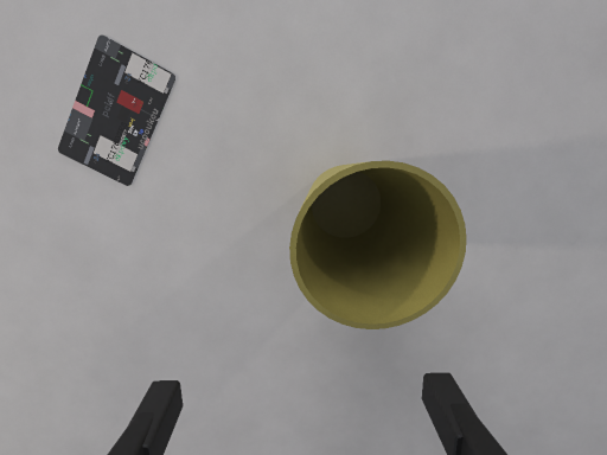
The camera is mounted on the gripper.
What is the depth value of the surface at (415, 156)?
Close to 0.265 metres.

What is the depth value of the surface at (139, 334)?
Close to 0.297 metres.

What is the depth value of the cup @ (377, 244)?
Close to 0.249 metres.

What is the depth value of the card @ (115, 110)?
Close to 0.250 metres.

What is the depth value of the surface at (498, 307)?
Close to 0.300 metres.

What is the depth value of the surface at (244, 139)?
Close to 0.259 metres.

